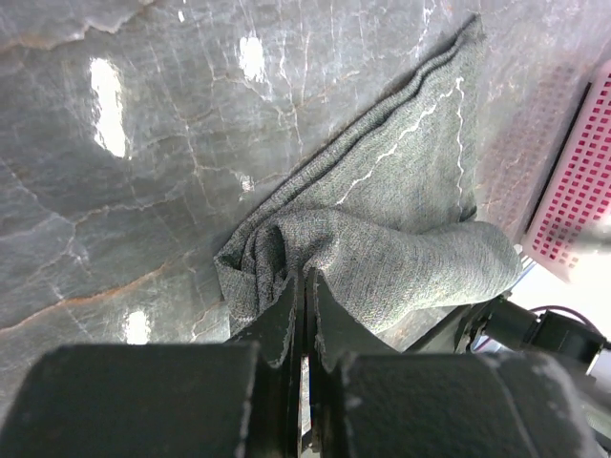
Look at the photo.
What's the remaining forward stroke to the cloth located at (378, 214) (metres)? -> About 0.065 metres along the axis.
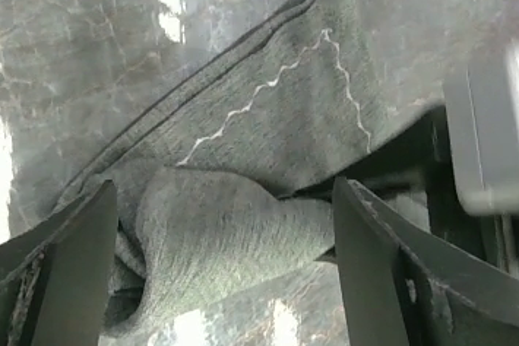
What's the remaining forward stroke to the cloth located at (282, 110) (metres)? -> About 0.118 metres along the axis.
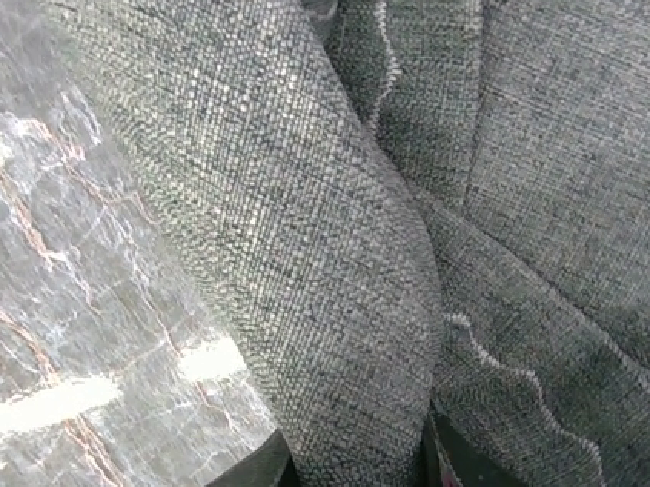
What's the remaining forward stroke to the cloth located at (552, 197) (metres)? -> About 0.025 metres along the axis.
